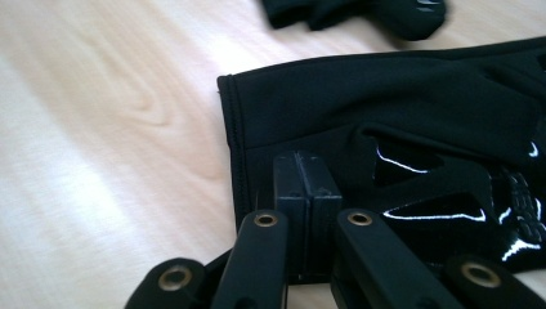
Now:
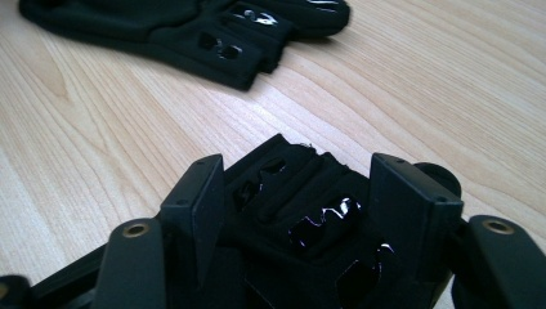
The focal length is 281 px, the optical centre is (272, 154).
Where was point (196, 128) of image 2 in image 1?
[183, 19]
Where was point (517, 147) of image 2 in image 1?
[503, 30]
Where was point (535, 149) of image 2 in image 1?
[521, 31]
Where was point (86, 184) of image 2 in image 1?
[78, 71]
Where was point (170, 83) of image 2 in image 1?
out of view
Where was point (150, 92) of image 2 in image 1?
out of view
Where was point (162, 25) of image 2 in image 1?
out of view
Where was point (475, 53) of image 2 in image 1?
out of view
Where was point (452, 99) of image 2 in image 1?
out of view
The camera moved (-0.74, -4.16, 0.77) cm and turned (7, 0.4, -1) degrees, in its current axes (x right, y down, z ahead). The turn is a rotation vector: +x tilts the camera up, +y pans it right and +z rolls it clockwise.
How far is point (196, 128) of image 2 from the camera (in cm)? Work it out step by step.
Match in image 1: (183, 19)
Lens distortion: small
Corrected for the turn = (183, 19) rotated by (-7, -0.4, 1) degrees = (187, 57)
Shift in y = 57 - 128 = -71 px
Pixels from centre = 57 - 154 = -97 px
Depth = (focal length · move down - pixels from centre · move ahead) / shift = (281 · (-4.16) - (-97) · 0.77) / (-71) = (-1168.96 - (-74.69)) / (-71) = -1094.27 / (-71) = 15.4 cm
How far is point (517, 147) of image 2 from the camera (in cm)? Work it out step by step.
Match in image 1: (503, 30)
Lens distortion: small
Corrected for the turn = (503, 30) rotated by (-7, -0.4, 1) degrees = (492, 73)
Shift in y = 73 - 147 = -74 px
Pixels from centre = 73 - 154 = -81 px
Depth = (focal length · move down - pixels from centre · move ahead) / shift = (281 · (-4.16) - (-81) · 0.77) / (-74) = (-1168.96 - (-62.37)) / (-74) = -1106.59 / (-74) = 15.0 cm
